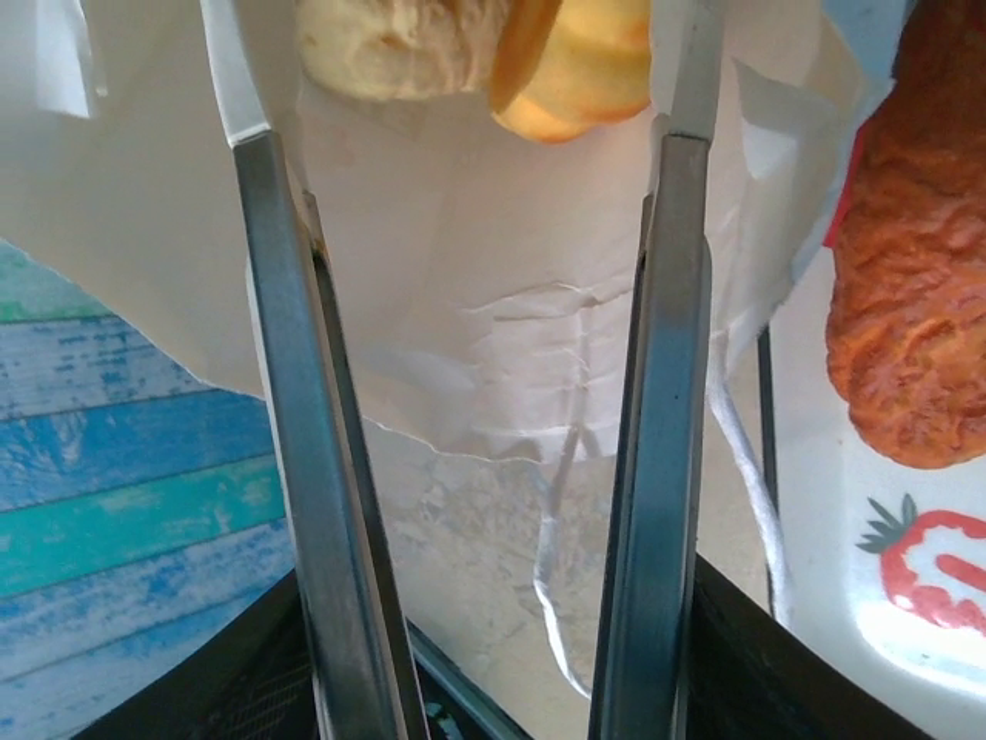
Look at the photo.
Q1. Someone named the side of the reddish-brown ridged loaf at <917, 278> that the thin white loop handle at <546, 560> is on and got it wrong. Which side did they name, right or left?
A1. right

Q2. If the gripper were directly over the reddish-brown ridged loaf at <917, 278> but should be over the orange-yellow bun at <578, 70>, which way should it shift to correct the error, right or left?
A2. left

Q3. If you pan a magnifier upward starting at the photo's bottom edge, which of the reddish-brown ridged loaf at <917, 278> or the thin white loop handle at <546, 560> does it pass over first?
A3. the thin white loop handle

